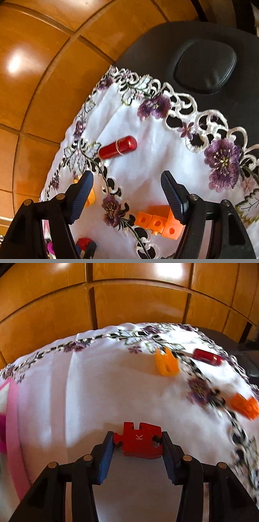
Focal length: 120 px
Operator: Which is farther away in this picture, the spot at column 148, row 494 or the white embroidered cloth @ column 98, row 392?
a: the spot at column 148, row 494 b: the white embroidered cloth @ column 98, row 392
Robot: b: the white embroidered cloth @ column 98, row 392
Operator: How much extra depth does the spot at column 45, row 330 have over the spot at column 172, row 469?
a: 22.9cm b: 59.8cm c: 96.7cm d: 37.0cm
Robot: a: 22.9cm
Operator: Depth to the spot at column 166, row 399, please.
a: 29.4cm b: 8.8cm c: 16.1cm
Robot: c: 16.1cm
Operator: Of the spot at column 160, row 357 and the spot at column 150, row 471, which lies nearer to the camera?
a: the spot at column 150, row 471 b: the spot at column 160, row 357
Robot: a: the spot at column 150, row 471
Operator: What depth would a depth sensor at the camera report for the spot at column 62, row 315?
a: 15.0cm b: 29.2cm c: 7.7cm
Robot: b: 29.2cm
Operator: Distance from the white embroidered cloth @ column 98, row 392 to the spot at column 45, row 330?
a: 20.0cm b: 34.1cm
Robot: b: 34.1cm
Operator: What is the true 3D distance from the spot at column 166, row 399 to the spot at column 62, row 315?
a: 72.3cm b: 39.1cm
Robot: b: 39.1cm
